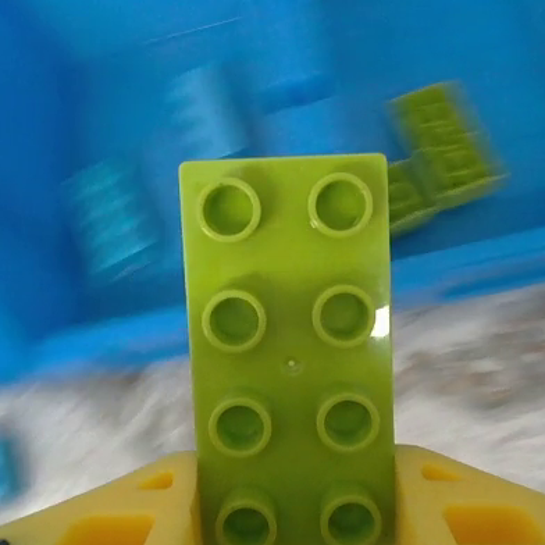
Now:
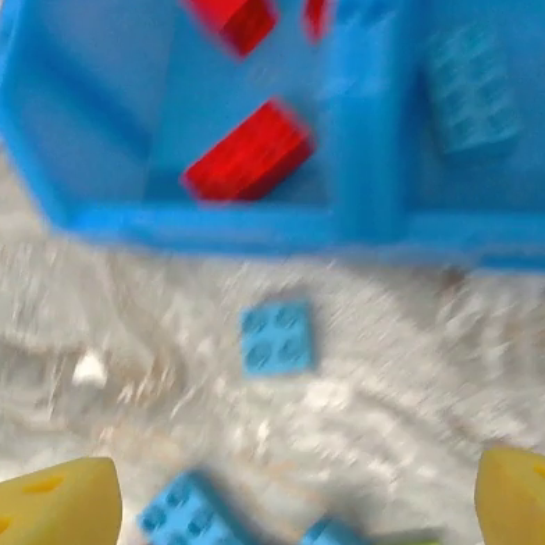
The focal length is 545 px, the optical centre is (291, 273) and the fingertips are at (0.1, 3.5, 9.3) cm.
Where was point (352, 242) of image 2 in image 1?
out of view
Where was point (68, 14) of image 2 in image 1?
out of view
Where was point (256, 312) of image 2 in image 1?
out of view
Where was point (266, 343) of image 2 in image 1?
out of view
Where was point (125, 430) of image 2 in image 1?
out of view
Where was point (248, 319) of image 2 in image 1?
out of view
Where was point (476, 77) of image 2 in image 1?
[108, 206]
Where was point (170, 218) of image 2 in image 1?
out of view
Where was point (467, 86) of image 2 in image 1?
[102, 215]
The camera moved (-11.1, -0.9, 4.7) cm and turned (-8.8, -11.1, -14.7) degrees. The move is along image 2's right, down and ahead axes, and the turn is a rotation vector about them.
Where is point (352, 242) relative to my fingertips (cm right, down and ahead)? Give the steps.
Match in image 1: out of view, so can't triangulate
Estimated depth ≈ 22.1 cm
Right of the camera = (x − centre x) × depth ÷ focal length = (352 − 291) × 22.1 ÷ 545 = 2.5 cm
Down from the camera = (y − centre y) × depth ÷ focal length = (242 − 273) × 22.1 ÷ 545 = -1.3 cm
From the fingertips = (right, down, depth) − fingertips = (2.5, -1.3, 22.1) − (0.1, 3.5, 9.3) = (2.4, -4.8, 12.8) cm
Between the fingers? no
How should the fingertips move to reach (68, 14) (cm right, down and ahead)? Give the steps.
Match in image 1: out of view, so can't triangulate
Estimated depth ≈ 24.5 cm
Right of the camera ≈ -10.1 cm
Down from the camera ≈ -11.8 cm
From the fingertips = (right, down, depth) − fingertips = (-10.1, -11.8, 24.5) − (0.1, 3.5, 9.3) = (-10.2, -15.3, 15.2) cm
Between the fingers? no
